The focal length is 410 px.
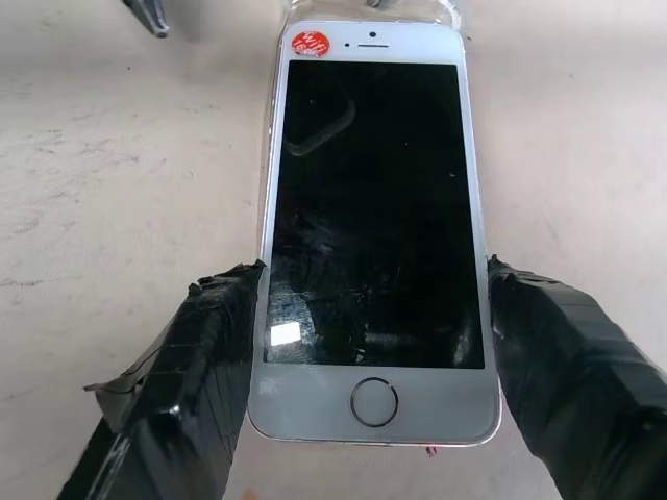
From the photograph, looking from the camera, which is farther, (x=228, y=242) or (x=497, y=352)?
(x=228, y=242)

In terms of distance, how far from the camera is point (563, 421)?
6.5 centimetres

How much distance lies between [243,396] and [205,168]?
6.6 centimetres

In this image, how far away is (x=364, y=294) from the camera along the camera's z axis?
98 mm

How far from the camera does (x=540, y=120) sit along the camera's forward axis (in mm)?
130

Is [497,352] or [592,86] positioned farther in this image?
[592,86]

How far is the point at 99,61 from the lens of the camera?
0.125 meters

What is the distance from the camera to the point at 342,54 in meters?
0.119

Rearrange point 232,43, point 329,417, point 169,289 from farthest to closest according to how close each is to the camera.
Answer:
point 232,43
point 169,289
point 329,417

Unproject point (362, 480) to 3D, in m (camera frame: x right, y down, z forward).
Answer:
(0.008, 0.056, 0.098)

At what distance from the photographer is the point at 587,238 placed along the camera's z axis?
0.389 feet

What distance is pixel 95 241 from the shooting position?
0.363ft

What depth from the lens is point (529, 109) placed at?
0.131m

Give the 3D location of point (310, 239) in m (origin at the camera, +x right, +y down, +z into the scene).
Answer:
(-0.005, -0.002, 0.103)

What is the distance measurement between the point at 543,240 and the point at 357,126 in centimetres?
6.2

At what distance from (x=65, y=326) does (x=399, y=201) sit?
91 millimetres

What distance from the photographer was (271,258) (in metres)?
0.101

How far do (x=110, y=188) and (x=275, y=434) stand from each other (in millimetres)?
80

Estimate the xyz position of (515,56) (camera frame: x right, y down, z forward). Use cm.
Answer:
(6.2, -6.4, 13.6)

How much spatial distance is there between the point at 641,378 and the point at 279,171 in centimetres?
8.6

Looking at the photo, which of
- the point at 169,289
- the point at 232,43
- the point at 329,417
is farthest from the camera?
the point at 232,43

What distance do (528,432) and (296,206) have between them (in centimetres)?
7.1

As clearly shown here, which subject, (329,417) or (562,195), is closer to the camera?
(329,417)
